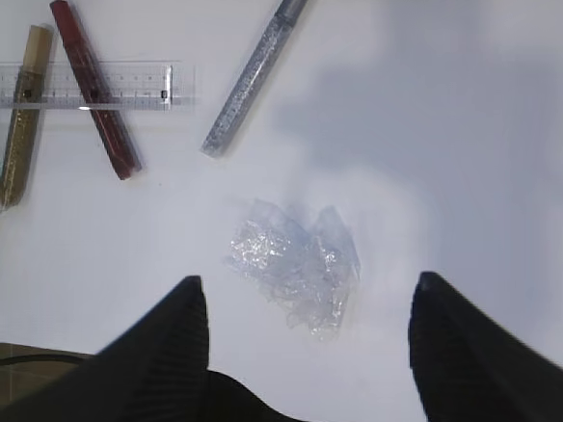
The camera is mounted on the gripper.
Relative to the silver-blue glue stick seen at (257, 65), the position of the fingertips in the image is lower.
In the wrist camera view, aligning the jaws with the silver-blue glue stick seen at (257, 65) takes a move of 2.6cm to the left and 2.1cm up.
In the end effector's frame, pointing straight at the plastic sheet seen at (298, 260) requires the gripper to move down.
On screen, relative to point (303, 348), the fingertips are higher.
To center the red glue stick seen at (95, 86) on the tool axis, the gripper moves 13.7cm to the left and 0.3cm up.
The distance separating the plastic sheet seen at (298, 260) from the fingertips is 18.5cm.
